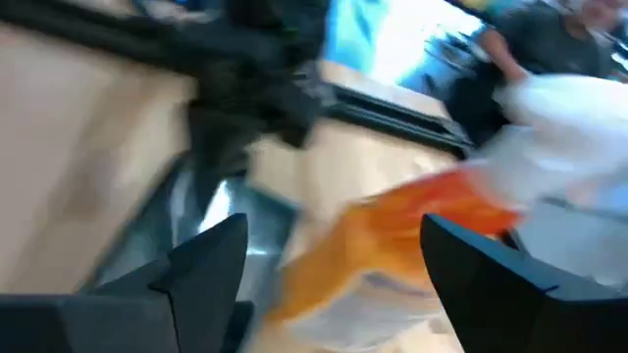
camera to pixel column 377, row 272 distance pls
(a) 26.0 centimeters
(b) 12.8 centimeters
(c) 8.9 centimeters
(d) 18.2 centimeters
d

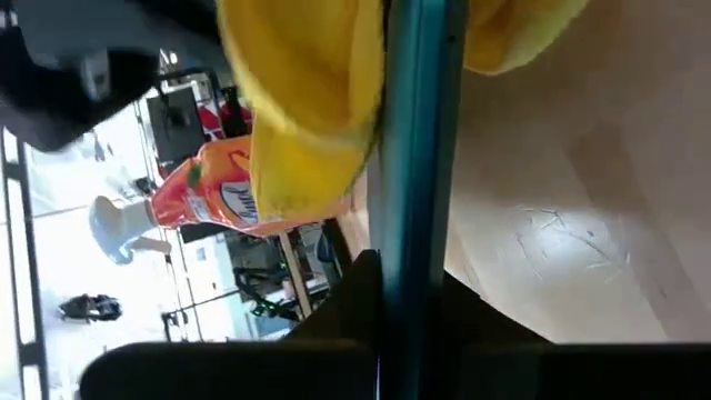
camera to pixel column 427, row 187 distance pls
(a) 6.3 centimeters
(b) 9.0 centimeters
a

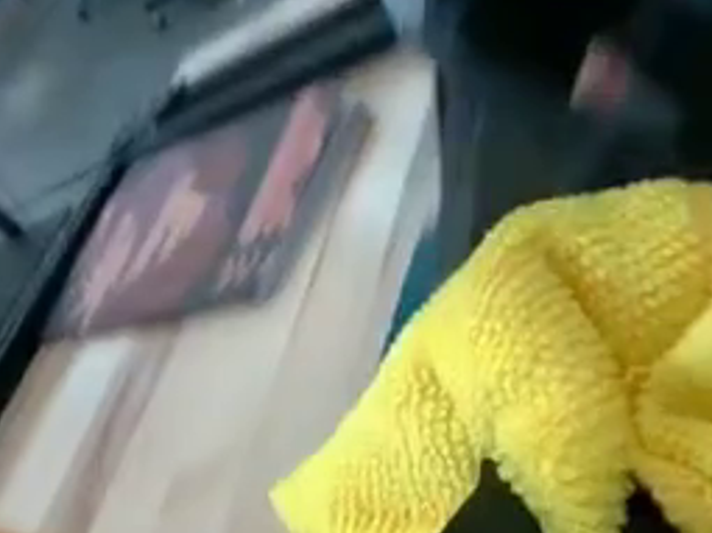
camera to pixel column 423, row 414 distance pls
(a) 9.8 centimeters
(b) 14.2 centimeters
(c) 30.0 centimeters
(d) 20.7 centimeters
a

